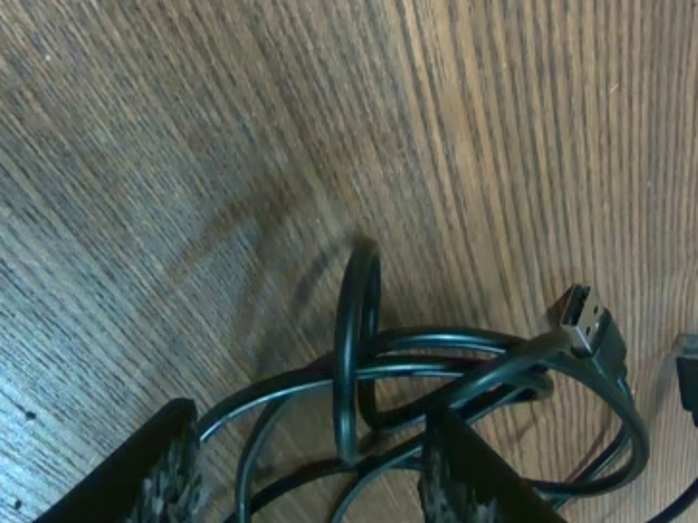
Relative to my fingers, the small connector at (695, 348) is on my right.
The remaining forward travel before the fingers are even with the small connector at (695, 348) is 0.079 meters.
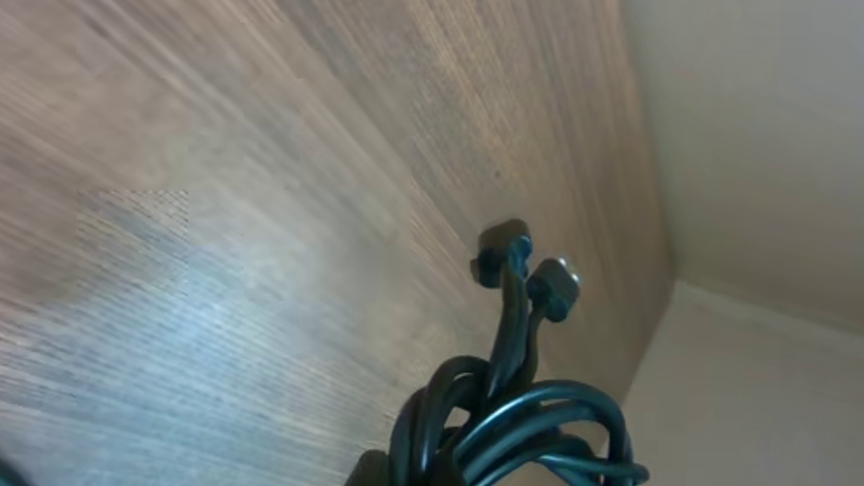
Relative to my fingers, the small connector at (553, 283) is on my right.
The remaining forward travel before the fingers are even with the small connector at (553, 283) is 0.069 meters.
